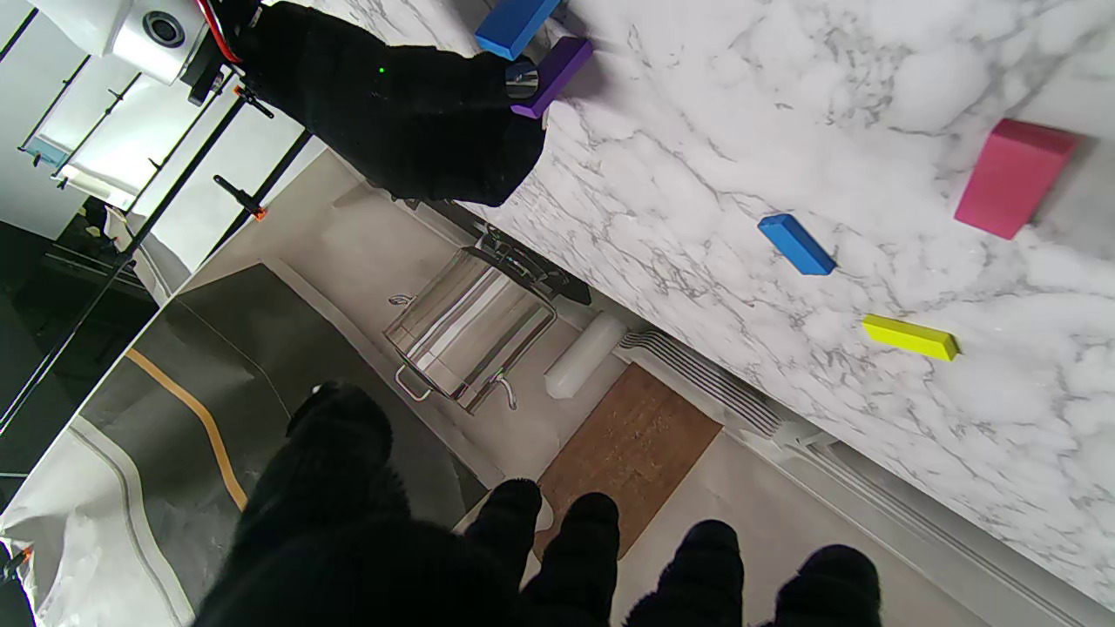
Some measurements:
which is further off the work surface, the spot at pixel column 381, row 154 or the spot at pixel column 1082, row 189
the spot at pixel column 381, row 154

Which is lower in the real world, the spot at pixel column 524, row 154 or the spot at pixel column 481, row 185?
the spot at pixel column 524, row 154

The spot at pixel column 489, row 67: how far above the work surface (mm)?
approx. 44 mm

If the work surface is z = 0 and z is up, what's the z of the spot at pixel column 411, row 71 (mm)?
approx. 68 mm

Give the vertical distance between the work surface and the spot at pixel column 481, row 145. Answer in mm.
approx. 66 mm

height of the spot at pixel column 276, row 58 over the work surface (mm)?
approx. 96 mm

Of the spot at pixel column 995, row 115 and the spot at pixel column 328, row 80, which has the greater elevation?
the spot at pixel column 328, row 80

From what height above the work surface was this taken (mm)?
approx. 134 mm

